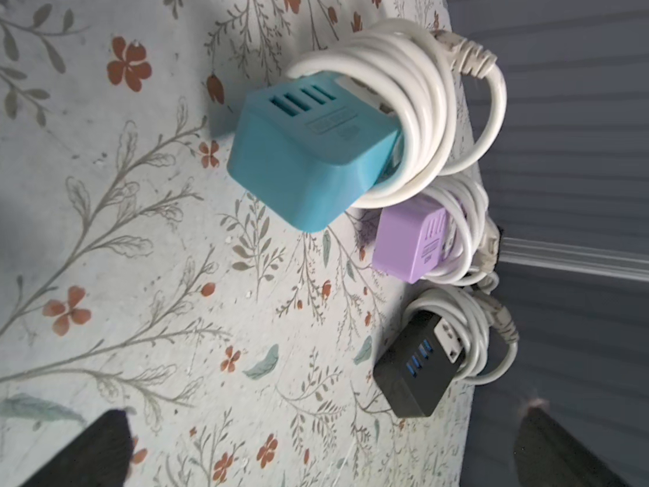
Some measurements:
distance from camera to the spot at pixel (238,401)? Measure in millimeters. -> 200 millimeters
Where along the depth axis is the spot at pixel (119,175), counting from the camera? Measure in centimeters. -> 13 centimeters
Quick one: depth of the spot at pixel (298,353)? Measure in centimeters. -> 24 centimeters
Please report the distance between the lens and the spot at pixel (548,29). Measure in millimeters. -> 445 millimeters
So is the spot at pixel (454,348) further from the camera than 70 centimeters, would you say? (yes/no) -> no
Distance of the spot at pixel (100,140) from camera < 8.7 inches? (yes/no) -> yes
